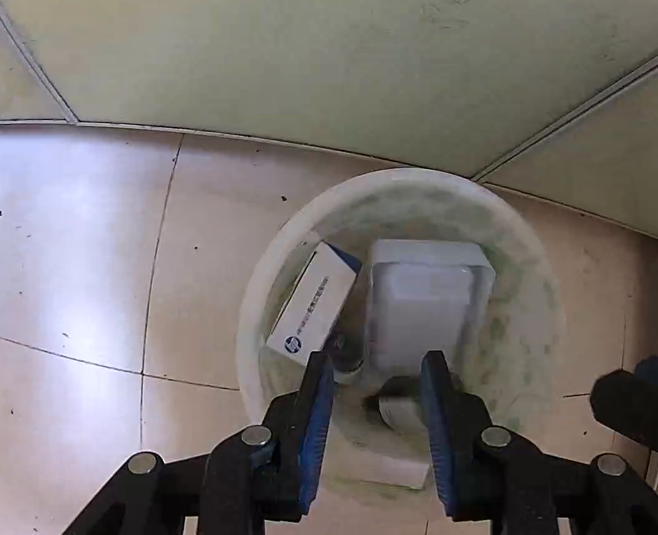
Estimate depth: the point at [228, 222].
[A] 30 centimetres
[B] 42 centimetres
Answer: [A]
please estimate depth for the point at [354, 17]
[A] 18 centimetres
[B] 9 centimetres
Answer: [A]
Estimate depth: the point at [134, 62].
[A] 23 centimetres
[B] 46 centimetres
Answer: [A]
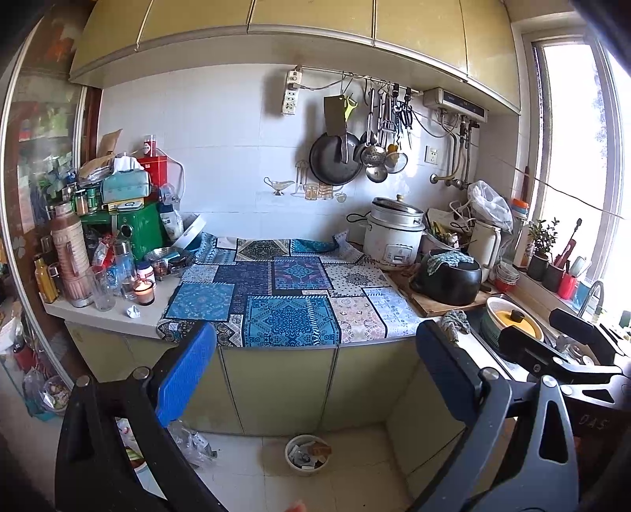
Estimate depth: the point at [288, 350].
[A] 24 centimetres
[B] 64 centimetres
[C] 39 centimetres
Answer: [B]
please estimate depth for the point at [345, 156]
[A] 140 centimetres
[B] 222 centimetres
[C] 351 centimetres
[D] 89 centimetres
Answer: [D]
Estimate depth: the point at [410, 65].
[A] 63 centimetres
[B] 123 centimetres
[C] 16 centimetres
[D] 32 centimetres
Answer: [A]
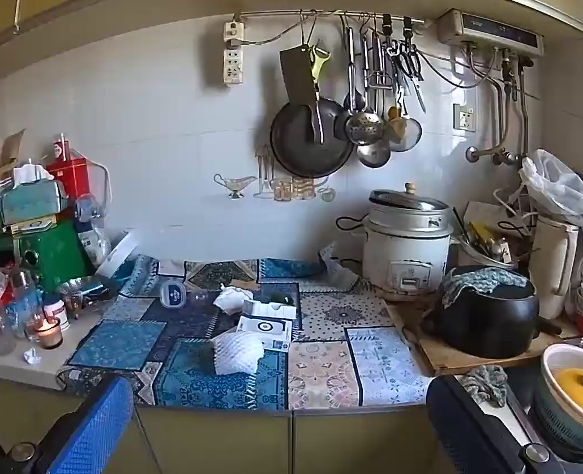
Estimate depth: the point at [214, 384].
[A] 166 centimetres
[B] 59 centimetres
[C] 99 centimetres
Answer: [B]
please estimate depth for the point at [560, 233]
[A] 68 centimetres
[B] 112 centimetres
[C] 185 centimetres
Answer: [A]
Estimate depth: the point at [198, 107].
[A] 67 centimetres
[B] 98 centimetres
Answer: [B]
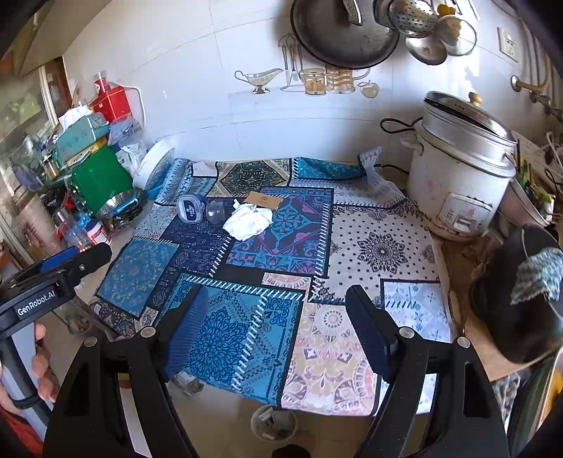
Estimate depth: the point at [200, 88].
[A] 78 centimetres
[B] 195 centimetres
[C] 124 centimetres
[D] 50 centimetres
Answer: [D]
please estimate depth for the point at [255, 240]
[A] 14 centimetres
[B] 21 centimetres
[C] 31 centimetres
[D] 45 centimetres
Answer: [D]
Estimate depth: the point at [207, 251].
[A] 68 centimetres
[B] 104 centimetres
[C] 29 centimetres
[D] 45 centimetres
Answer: [D]
